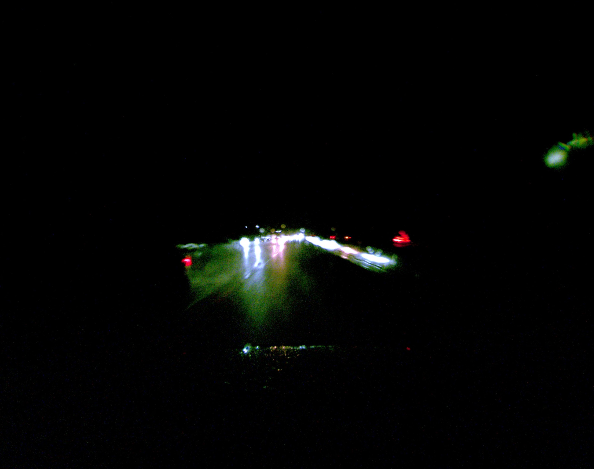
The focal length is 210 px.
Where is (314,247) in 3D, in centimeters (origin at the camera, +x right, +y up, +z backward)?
(222, -157, -2654)

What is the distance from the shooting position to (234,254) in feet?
64.4

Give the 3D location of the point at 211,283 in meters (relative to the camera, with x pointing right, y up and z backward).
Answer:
(-2.99, -1.71, -7.45)

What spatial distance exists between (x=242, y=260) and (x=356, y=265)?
797 centimetres

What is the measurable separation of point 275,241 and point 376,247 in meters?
24.2

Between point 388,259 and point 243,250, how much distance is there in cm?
2054

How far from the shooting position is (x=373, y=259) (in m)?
8.59

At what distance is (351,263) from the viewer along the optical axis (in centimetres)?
1160

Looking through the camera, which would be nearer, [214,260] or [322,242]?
[214,260]

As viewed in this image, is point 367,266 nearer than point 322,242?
Yes

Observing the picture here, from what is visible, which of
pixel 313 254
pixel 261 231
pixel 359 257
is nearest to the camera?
pixel 359 257

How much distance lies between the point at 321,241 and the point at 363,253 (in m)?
17.2

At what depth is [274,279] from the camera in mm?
8115

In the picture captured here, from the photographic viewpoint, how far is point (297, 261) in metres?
13.3

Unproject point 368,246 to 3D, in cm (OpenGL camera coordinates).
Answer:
(540, -90, -1623)

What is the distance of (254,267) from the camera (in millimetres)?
10282

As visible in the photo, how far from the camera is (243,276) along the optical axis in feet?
29.3

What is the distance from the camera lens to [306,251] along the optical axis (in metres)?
20.1

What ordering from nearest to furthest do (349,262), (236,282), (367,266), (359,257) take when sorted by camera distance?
(236,282) < (367,266) < (359,257) < (349,262)

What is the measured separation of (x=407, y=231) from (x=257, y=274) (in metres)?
74.4

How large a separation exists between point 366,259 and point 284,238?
29.3m

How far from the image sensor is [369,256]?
29.7ft

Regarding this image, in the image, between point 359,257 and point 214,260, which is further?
point 214,260
